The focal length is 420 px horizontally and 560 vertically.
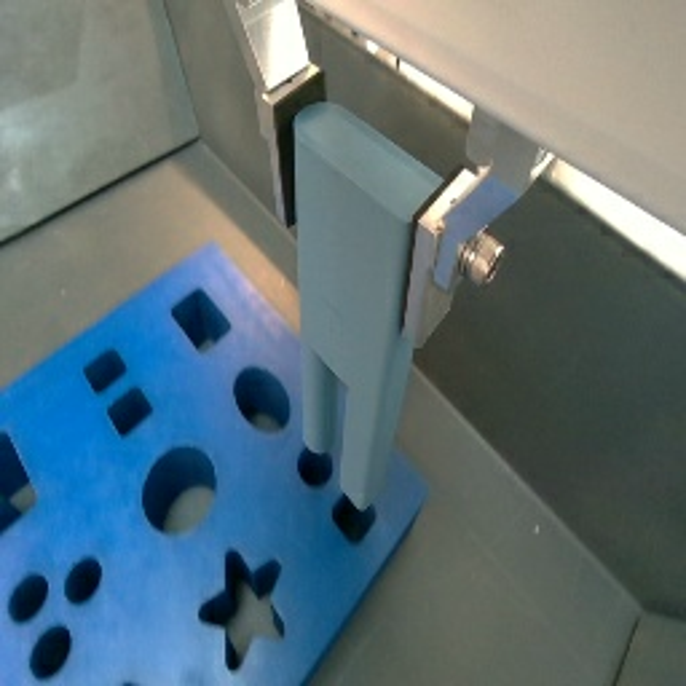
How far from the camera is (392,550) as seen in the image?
24.8 cm

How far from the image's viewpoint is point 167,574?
0.223m

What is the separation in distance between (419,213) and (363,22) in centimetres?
3.8

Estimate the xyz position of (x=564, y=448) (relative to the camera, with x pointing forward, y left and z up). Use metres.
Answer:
(0.291, -0.161, -0.056)

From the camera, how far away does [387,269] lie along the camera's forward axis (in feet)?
0.404

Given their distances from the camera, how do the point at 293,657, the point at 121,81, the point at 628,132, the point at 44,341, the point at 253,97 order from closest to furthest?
1. the point at 628,132
2. the point at 293,657
3. the point at 44,341
4. the point at 253,97
5. the point at 121,81

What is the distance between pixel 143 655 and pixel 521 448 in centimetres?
26.5

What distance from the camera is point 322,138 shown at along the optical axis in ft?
0.408

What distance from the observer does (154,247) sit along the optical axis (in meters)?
0.402

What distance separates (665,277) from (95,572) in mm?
338

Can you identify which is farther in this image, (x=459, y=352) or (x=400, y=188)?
(x=459, y=352)

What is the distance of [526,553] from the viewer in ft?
0.964

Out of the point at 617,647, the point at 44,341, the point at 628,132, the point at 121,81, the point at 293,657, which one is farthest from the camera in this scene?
the point at 121,81

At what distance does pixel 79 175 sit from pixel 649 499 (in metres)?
0.526

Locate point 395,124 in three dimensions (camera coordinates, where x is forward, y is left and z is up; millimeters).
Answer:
(307, -44, 121)

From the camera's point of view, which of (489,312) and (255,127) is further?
(255,127)

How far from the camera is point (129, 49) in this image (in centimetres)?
44.6

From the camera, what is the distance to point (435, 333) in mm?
339

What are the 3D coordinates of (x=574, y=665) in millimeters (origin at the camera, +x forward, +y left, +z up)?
(263, -152, -154)

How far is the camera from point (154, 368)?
0.283 m

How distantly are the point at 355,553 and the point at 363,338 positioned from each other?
0.128 m

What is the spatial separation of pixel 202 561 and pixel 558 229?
0.839 feet

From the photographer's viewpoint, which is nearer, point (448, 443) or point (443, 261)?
point (443, 261)
